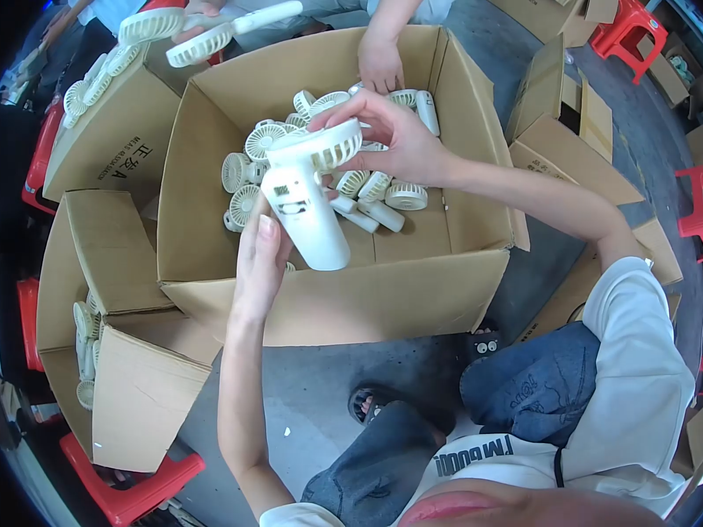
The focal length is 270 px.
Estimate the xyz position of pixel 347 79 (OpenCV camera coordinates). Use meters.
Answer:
(-0.019, -0.424, 0.518)

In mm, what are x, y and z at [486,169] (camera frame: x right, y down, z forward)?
(137, -97, 240)

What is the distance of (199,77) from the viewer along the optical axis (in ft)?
1.324

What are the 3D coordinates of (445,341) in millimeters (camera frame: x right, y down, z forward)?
(217, 184, 588)

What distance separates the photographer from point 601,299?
0.166 meters

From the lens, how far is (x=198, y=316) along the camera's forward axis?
1.364 ft

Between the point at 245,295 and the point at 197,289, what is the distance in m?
0.189

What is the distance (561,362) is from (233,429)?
0.363 metres

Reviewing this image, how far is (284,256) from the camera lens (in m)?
0.279

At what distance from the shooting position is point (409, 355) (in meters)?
0.596

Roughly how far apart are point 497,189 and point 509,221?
0.069m

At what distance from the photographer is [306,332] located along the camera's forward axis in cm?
43.4

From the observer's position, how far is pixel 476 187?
0.248 meters

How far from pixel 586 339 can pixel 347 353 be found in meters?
0.500

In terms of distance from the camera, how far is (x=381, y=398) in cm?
56.6

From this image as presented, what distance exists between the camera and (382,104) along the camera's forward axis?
0.208 metres
